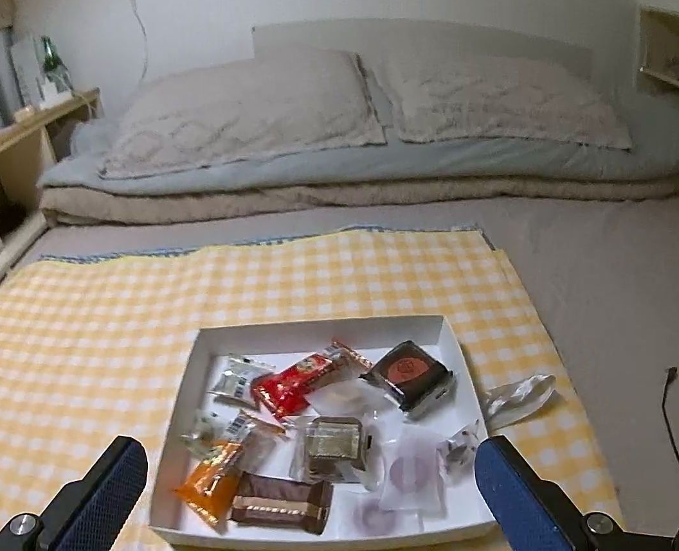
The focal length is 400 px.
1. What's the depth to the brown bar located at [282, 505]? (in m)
The brown bar located at [282, 505] sits about 0.324m away.
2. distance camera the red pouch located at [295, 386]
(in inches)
That's 16.9in.
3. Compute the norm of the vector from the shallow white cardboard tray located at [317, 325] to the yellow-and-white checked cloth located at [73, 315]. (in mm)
Looks like 450mm.
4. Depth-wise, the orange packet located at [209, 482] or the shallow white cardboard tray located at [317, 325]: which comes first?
Pretty sure it's the orange packet.
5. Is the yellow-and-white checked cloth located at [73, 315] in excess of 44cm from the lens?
Yes
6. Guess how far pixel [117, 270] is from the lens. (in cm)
68.3cm.
